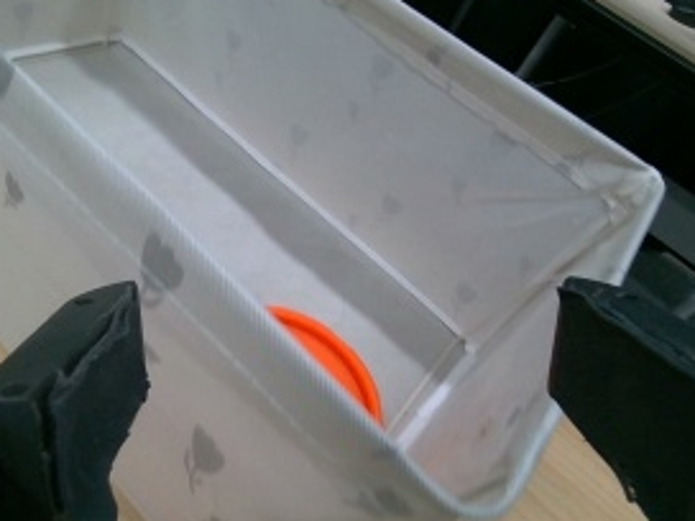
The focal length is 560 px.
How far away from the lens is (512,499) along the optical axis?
14.7 cm

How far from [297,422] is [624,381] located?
0.10 metres

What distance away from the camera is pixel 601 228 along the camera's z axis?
1.176ft

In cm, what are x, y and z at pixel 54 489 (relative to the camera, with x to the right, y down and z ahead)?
(-3.5, 2.7, 6.3)

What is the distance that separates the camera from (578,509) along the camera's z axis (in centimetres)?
38.8

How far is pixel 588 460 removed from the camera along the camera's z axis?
0.42 m

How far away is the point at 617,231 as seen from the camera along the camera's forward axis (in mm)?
340

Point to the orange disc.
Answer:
[330,356]

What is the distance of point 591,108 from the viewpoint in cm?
167.4

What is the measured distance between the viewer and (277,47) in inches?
17.81

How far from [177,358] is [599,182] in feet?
0.94

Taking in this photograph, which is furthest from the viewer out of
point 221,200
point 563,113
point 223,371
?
point 221,200

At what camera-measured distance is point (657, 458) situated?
75 millimetres

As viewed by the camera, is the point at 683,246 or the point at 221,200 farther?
the point at 683,246

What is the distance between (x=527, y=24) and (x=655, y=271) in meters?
0.95

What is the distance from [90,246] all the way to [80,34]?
1.357ft

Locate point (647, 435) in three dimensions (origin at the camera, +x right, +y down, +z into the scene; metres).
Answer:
(0.040, 0.023, 0.077)

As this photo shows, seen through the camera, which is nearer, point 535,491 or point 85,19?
point 535,491
